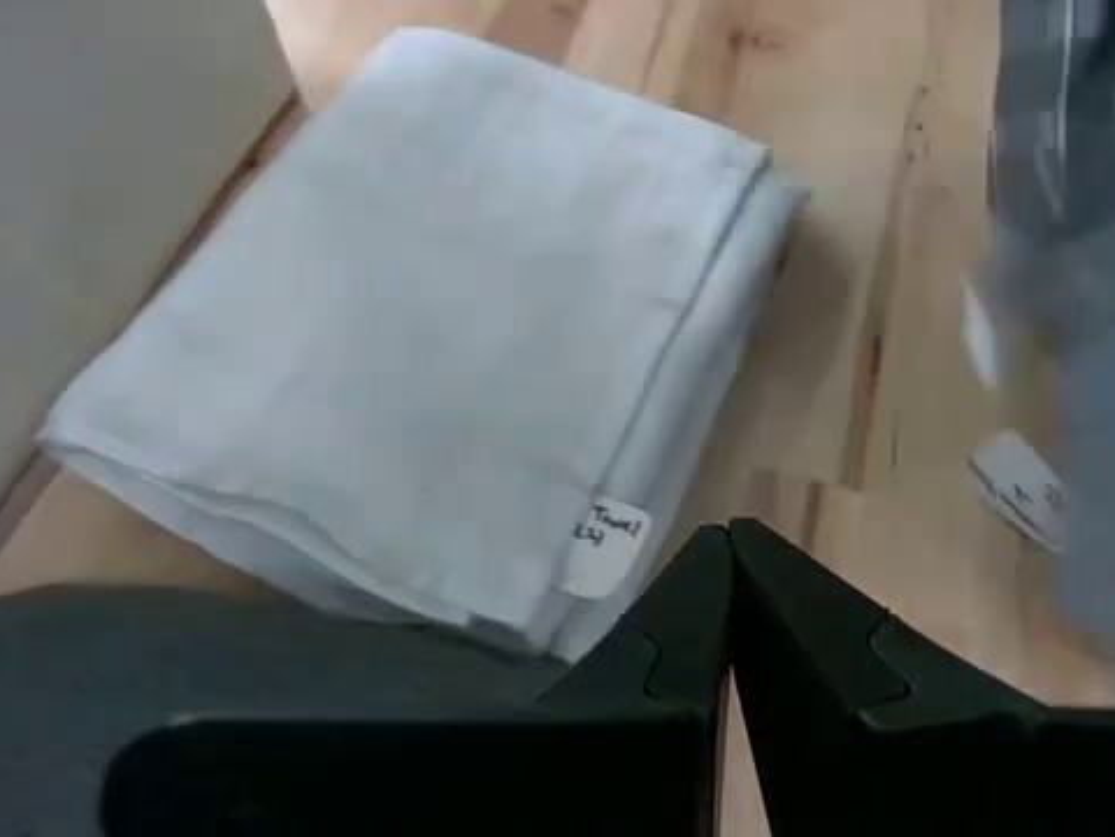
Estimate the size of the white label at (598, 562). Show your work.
True span ≈ 3.2 cm
Endpoints: (585, 596), (622, 503)
Span in pixels = √((622 - 585)² + (596 - 503)²) = 100 px
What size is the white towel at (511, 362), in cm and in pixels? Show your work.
True span ≈ 20.3 cm
Endpoints: (218, 226), (698, 449)
Span in pixels = √((698 - 218)² + (449 - 226)²) = 529 px
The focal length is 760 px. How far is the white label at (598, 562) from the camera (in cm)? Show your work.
Distance from the camera = focal length · true span / span in pixels = 760 · 3.2 / 100 = 24.3 cm
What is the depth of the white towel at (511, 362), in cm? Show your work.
Distance from the camera = focal length · true span / span in pixels = 760 · 20.3 / 529 = 29.2 cm
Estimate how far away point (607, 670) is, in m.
0.063
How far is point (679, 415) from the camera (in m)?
0.275
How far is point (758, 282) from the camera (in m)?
0.300
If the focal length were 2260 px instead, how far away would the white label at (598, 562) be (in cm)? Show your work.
Distance from the camera = focal length · true span / span in pixels = 2260 · 3.2 / 100 = 72.3 cm
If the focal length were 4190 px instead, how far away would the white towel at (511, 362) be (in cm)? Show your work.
Distance from the camera = focal length · true span / span in pixels = 4190 · 20.3 / 529 = 160.8 cm
